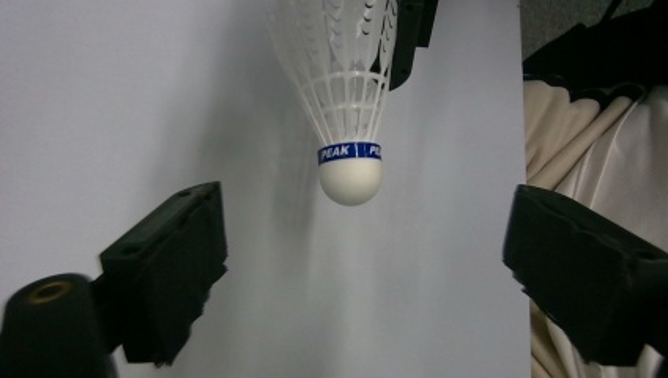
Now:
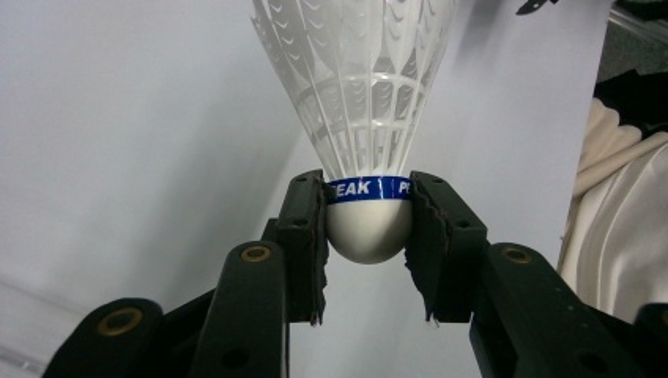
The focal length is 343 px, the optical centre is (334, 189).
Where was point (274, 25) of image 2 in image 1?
moved
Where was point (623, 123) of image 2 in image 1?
[575, 99]
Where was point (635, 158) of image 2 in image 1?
[598, 137]
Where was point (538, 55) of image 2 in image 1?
[449, 69]
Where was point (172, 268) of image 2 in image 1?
out of view
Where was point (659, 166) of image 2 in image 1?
[624, 143]
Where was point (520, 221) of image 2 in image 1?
[475, 270]
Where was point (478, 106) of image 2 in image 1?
[394, 150]
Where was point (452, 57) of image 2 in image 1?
hidden
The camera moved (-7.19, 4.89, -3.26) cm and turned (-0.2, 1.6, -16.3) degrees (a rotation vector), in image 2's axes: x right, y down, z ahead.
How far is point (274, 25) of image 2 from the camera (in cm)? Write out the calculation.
In image 1: it moved, so can't triangulate
Depth ≈ 8.6 cm
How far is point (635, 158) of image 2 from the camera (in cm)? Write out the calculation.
In image 1: (598, 137)
Lens distortion: small
Corrected for the turn = (598, 137) rotated by (0.2, -1.6, 16.3) degrees = (587, 210)
Disparity in y = 210 - 158 = 52 px
Pixels from centre = 210 - 189 = 21 px
Depth = (focal length * move down - pixels from centre * move ahead) / disparity = (343 * 4.89 - 21 * (-3.26)) / 52 = (1677.27 - (-68.46)) / 52 = 1745.73 / 52 = 33.6 cm
